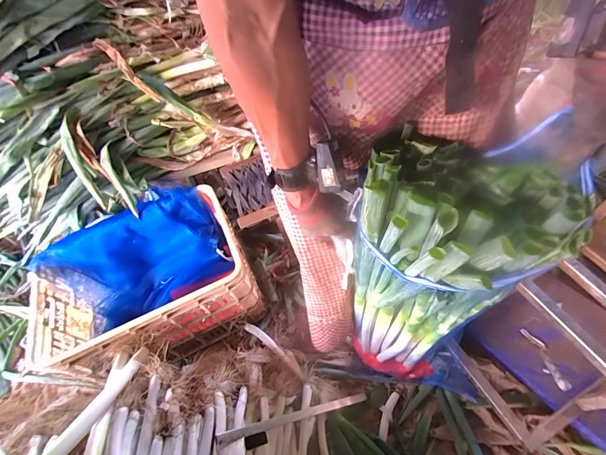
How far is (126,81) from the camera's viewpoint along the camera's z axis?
928mm

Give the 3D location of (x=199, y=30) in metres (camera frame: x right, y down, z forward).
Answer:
(-0.321, -0.612, 1.022)

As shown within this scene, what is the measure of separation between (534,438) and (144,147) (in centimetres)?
121.6

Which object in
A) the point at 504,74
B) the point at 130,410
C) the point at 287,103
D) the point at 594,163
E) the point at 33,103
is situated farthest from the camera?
the point at 33,103

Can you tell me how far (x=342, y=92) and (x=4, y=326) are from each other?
1.52 m

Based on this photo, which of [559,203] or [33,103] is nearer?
[559,203]

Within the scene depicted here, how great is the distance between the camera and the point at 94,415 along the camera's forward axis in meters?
0.64

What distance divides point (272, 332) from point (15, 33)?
41.35 inches

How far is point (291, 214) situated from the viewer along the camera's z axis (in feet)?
1.83

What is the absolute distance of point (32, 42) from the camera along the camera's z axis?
878 mm

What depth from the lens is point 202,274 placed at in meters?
1.00

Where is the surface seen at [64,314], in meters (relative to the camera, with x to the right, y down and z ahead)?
(-0.695, 0.255, 0.943)

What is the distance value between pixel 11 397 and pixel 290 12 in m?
1.44

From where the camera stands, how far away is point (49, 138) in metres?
0.89

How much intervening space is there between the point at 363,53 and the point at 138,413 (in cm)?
80.6

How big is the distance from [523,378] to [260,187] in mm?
850

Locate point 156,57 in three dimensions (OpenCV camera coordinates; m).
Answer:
(-0.417, -0.486, 0.940)

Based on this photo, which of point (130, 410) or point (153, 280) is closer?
point (130, 410)

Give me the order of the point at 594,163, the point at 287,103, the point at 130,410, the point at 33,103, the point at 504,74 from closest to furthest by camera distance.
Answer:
the point at 287,103 → the point at 594,163 → the point at 504,74 → the point at 130,410 → the point at 33,103

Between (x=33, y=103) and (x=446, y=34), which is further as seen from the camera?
(x=33, y=103)

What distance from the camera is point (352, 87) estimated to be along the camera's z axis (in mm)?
389

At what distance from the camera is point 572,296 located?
0.89 meters

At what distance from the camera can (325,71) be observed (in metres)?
0.39
